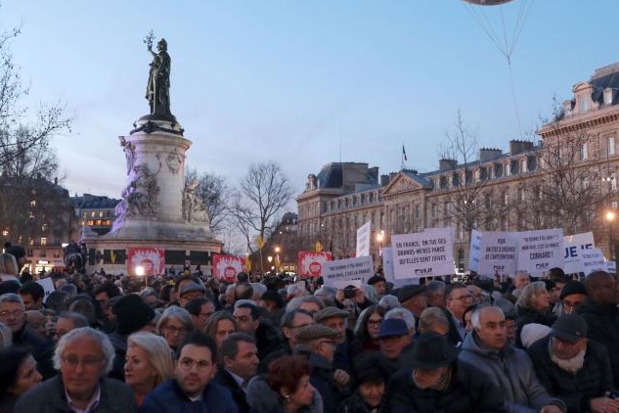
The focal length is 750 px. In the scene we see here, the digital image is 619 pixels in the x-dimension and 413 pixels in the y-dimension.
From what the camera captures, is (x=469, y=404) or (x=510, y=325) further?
(x=510, y=325)

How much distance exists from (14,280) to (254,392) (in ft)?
21.4

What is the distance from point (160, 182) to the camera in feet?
130

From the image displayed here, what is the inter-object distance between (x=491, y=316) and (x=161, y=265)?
21268 mm

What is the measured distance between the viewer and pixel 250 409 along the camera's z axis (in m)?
4.99

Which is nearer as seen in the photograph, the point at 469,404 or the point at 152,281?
the point at 469,404

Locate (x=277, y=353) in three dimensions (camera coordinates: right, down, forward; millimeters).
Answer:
(-234, 1086, 5615)

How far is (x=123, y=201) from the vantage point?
132 ft

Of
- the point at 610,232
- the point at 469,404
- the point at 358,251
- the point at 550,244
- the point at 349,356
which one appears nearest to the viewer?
the point at 469,404

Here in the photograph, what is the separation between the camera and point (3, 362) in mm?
4550

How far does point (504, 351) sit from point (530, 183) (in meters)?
69.3

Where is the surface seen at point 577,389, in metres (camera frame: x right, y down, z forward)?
(2.05, 1.39, 5.67)

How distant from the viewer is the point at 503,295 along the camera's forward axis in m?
12.3

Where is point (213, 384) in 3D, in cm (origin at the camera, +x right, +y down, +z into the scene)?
(-59, 111, 478)

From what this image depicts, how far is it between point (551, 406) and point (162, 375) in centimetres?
262

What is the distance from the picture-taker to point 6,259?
1113 centimetres

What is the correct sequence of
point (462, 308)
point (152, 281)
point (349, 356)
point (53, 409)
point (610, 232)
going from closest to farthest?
point (53, 409)
point (349, 356)
point (462, 308)
point (152, 281)
point (610, 232)

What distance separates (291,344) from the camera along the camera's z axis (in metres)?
6.63

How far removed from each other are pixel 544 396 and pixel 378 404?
47.8 inches

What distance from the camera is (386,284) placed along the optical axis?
599 inches

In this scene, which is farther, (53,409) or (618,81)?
(618,81)

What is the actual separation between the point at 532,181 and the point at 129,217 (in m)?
45.2

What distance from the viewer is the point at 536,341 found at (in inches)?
247
